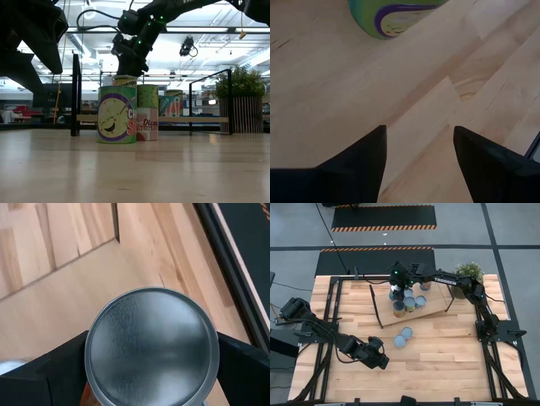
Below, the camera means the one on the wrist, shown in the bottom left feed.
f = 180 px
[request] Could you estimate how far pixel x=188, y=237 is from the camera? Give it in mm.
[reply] About 298 mm
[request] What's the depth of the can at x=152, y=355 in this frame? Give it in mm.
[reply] About 91 mm
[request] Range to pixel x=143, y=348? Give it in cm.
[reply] About 9.1 cm
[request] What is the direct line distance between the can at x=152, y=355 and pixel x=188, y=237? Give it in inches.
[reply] About 10.2 in
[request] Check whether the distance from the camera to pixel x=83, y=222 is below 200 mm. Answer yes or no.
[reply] No
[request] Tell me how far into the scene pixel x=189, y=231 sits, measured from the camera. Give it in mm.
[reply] About 301 mm
